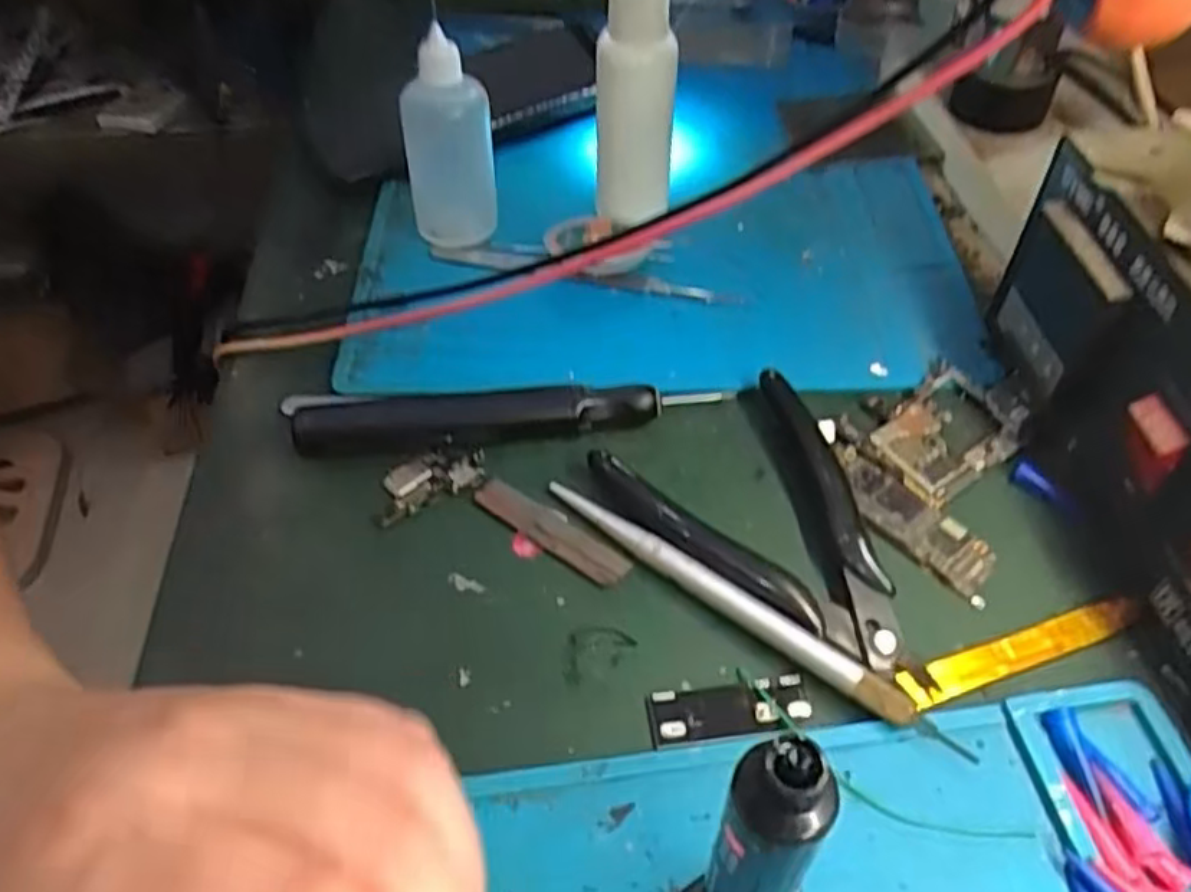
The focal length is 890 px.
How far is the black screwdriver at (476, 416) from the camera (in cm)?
30.9
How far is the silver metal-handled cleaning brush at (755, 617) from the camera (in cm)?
26.6
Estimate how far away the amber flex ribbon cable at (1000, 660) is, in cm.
25.4
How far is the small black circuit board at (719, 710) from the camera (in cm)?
24.5
